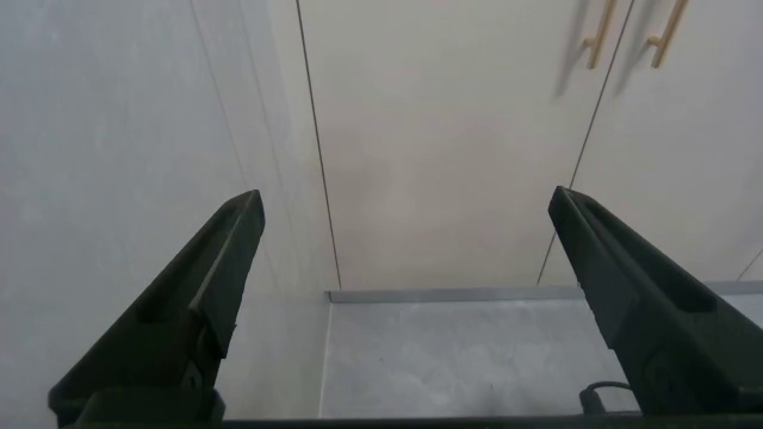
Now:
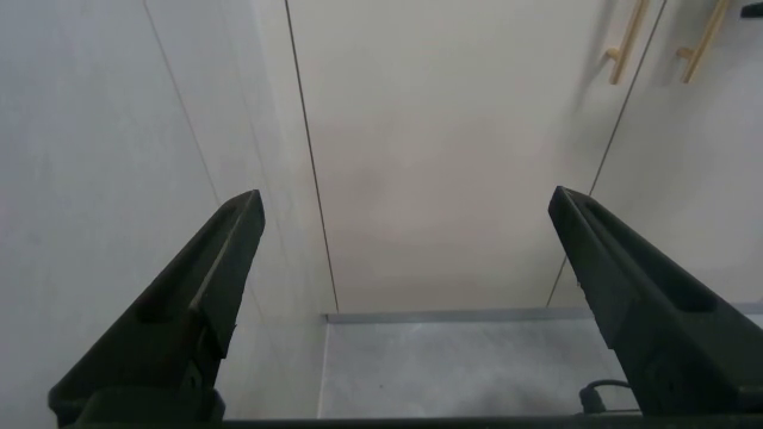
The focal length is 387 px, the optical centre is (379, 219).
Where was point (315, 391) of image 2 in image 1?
[319, 363]
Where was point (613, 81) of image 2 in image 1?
[590, 66]
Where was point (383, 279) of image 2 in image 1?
[383, 258]
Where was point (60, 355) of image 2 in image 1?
[129, 257]
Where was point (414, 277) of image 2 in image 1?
[412, 256]
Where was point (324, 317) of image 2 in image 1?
[327, 295]
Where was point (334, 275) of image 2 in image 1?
[337, 255]
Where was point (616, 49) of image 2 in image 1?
[593, 37]
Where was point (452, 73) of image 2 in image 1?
[444, 60]
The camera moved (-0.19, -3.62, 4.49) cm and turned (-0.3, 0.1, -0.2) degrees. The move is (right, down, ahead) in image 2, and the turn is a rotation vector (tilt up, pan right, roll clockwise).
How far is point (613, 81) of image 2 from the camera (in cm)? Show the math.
Match in image 1: (590, 66)
Lens distortion: small
Corrected for the turn = (590, 66) rotated by (0.3, -0.1, 0.2) degrees = (590, 65)
Shift in x = 590 - 613 = -23 px
Pixels from centre = 590 - 379 = 211 px
Depth = (focal length · move right - pixels from centre · move ahead) / shift = (387 · (-0.19) - 211 · 4.49) / (-23) = (-73.53 - 947.39) / (-23) = -1020.92 / (-23) = 44.4 cm
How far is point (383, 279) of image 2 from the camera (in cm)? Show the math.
Match in image 1: (383, 258)
Lens distortion: small
Corrected for the turn = (383, 258) rotated by (0.3, -0.1, 0.2) degrees = (382, 256)
Shift in y = 256 - 279 = -23 px
Pixels from centre = 256 - 219 = 37 px
Depth = (focal length · move down - pixels from centre · move ahead) / shift = (387 · (-3.62) - 37 · 4.49) / (-23) = (-1400.94 - 166.13) / (-23) = -1567.07 / (-23) = 68.1 cm
